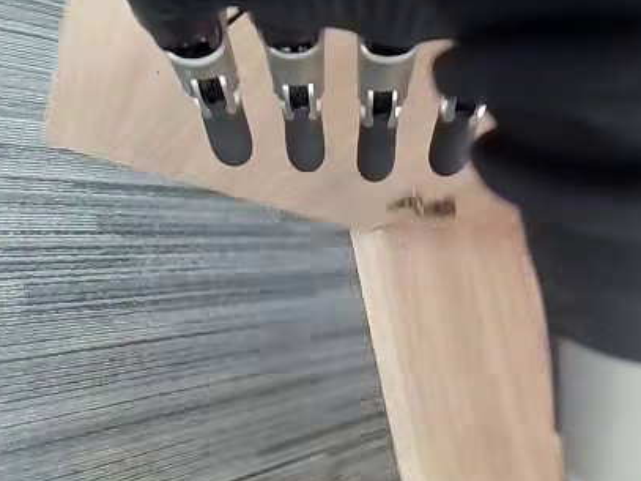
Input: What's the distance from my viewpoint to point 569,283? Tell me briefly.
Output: I'd say 0.063 meters.
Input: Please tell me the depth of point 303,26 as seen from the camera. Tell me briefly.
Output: Roughly 0.093 meters.
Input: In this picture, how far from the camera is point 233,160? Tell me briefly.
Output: About 0.185 meters.
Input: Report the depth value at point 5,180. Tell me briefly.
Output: It's 0.436 meters away.
